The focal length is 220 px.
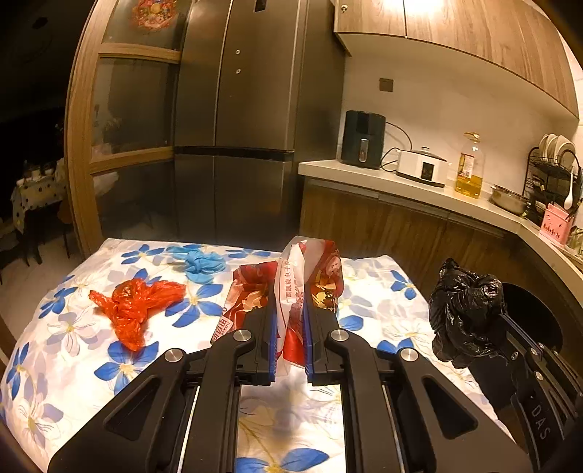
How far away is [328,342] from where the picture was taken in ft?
0.238

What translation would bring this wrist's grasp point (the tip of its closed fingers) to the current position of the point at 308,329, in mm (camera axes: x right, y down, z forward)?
(7, 1, -49)

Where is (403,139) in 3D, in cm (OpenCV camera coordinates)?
(67.0, -58.5, 112.3)

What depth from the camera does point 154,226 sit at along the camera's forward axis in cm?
121.8

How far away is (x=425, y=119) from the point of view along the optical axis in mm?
1027

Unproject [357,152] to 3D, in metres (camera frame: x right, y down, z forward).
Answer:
(0.338, -0.428, 1.038)

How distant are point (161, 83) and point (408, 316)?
1.507 meters

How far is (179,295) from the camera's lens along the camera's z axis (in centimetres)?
31.5

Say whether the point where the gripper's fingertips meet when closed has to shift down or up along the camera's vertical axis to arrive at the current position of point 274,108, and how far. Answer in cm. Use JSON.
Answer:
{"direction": "up", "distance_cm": 51.5}

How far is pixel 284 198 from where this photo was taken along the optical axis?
2.881 ft

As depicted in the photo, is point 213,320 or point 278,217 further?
point 278,217

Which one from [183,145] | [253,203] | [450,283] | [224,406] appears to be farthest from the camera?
[183,145]

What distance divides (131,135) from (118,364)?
3.899 feet

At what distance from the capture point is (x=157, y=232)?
1251mm

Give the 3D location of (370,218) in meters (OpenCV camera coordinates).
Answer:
(0.323, -0.080, 0.862)

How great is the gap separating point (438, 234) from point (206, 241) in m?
1.111

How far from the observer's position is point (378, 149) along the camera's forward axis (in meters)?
1.049

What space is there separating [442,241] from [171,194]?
57.98 inches

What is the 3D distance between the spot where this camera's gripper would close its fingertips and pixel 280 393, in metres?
0.156

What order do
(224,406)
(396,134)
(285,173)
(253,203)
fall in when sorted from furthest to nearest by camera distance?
(396,134), (253,203), (285,173), (224,406)

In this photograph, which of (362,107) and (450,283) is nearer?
(450,283)

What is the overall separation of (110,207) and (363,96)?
158.3 centimetres

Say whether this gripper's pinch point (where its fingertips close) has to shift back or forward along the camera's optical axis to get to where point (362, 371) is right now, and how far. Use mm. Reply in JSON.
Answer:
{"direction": "back", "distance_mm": 74}

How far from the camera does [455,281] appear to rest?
131mm

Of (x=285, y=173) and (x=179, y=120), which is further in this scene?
(x=179, y=120)

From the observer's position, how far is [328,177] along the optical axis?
34.21 inches
